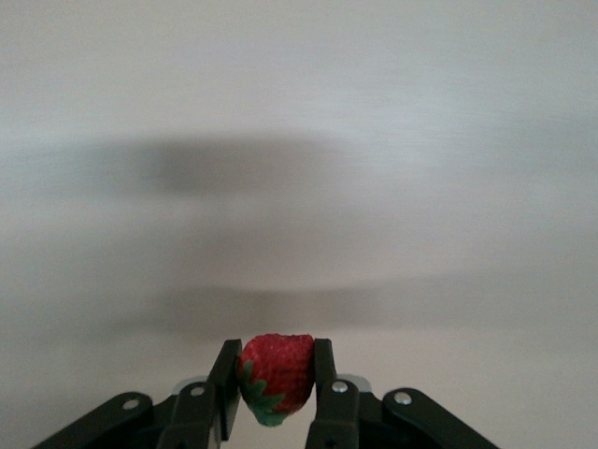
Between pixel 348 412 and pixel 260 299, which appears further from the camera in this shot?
pixel 260 299

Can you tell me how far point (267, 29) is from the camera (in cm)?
18.5

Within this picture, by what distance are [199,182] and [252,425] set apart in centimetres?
16.1

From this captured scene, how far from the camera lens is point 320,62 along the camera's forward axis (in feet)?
0.619

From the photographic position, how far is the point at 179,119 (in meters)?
0.194

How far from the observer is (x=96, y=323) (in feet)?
0.723

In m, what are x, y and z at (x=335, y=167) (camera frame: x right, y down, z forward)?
(0.019, -0.032, 0.201)

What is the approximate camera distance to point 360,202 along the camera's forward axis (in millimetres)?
205

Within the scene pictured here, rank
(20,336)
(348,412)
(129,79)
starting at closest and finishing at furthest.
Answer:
(348,412)
(129,79)
(20,336)

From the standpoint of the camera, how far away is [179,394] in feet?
0.379

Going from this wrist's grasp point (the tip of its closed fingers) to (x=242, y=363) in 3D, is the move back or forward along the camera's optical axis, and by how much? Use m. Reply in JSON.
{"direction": "back", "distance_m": 0.032}

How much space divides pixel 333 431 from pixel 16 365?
236 mm

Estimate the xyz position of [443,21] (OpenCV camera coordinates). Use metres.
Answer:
(0.073, -0.105, 0.184)

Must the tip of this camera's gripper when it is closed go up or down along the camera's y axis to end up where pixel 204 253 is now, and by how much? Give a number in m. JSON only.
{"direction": "up", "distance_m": 0.044}

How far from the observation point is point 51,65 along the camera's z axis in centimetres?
18.8

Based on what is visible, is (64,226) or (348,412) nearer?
(348,412)

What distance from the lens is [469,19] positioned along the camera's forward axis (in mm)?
184

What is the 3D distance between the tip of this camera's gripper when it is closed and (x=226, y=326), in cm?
6.8

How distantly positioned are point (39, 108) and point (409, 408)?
0.741 feet

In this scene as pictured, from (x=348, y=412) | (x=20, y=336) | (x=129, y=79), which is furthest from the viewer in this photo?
(x=20, y=336)

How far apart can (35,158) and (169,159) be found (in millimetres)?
74

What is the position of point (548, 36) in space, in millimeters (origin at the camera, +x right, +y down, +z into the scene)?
(128, -98, 186)

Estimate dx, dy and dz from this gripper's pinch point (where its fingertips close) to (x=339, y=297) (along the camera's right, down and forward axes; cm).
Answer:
(3.4, -1.7, 5.3)

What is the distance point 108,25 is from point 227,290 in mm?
155

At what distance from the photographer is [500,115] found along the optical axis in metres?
0.195

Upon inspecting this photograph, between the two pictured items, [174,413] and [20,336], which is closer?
[174,413]

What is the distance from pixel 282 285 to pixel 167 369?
92 millimetres
